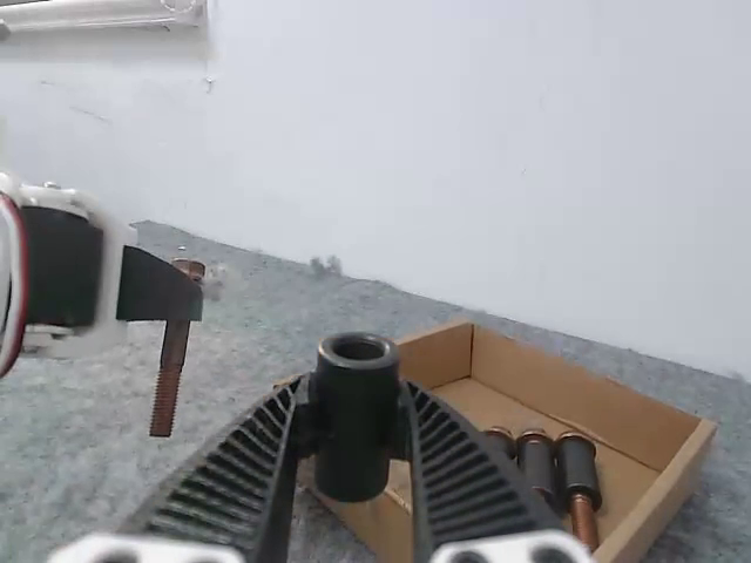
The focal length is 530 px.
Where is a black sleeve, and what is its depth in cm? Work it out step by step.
Pixel: (354, 411)
Edge pixels: (354, 332), (354, 501)
Size in the image = 501 - 332 = 169 px
Physical size ≈ 3.8 cm
Depth = focal length · physical size / size in the image = 530 · 3.8 / 169 = 11.9 cm
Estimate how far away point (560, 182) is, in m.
0.412
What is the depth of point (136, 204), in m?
0.698
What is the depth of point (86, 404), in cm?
30.1
